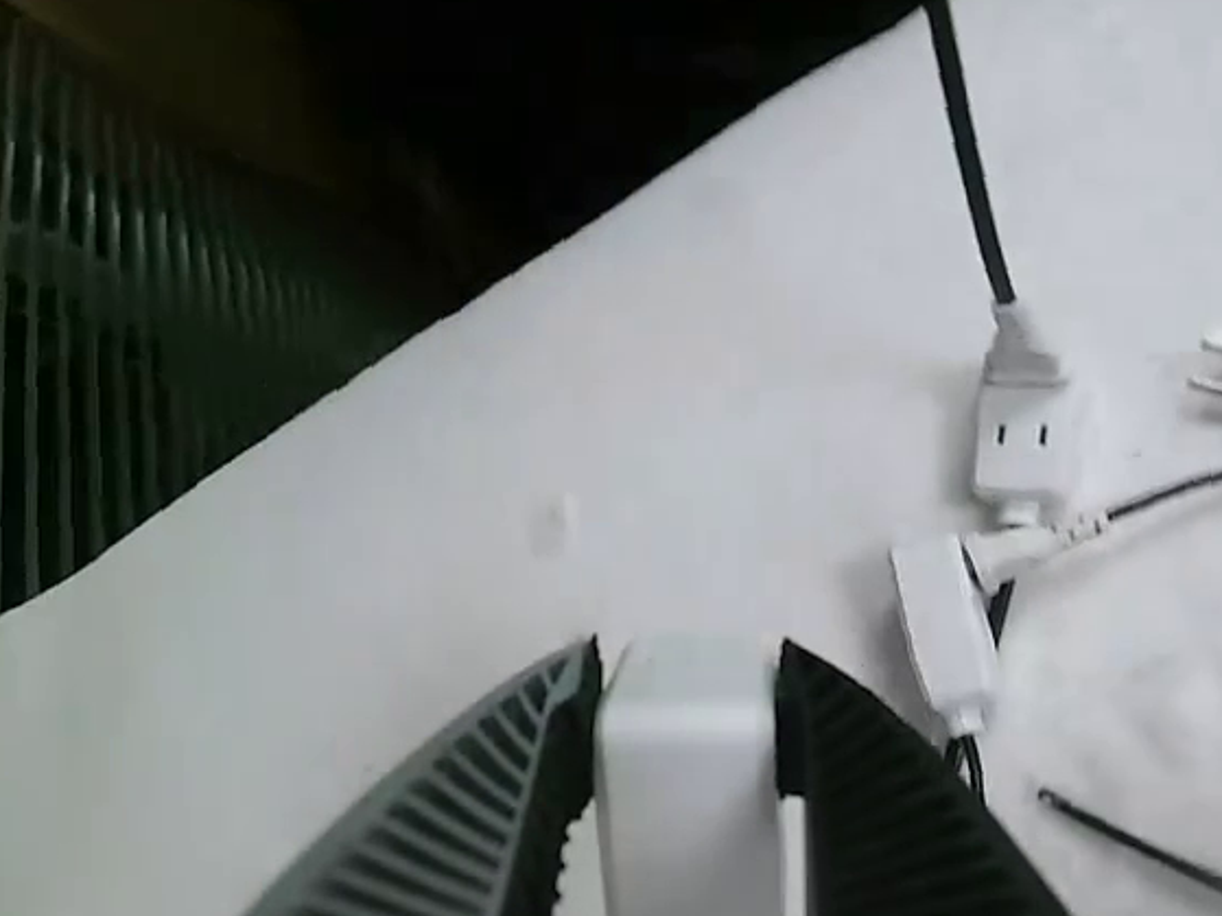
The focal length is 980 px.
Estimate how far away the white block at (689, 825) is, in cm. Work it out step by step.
True span ≈ 2.1 cm
Opposite edges: (600, 827), (777, 824)
Apparent span = √((777 − 600)² + (827 − 824)²) = 177 px
Distance = focal length × true span / apparent span = 980 × 2.1 / 177 = 11.6 cm
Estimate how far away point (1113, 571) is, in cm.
28.3
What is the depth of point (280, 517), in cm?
44.2
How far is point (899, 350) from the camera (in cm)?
33.3
